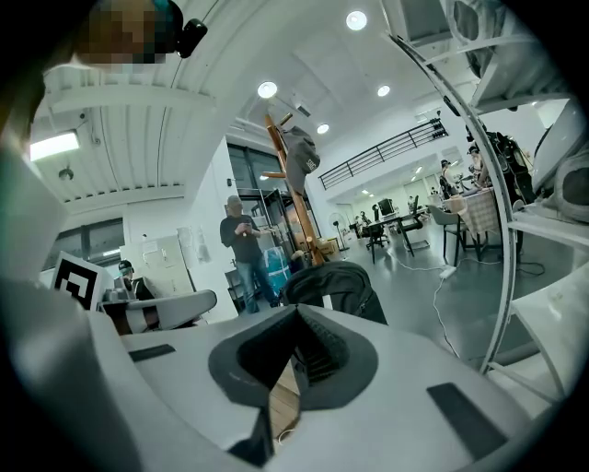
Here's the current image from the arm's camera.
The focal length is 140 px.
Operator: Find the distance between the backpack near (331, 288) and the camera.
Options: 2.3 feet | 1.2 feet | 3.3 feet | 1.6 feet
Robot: 1.2 feet
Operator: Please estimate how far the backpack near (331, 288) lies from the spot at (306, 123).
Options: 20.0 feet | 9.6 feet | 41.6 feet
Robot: 20.0 feet
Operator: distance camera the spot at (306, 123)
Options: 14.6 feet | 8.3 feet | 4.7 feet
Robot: 14.6 feet
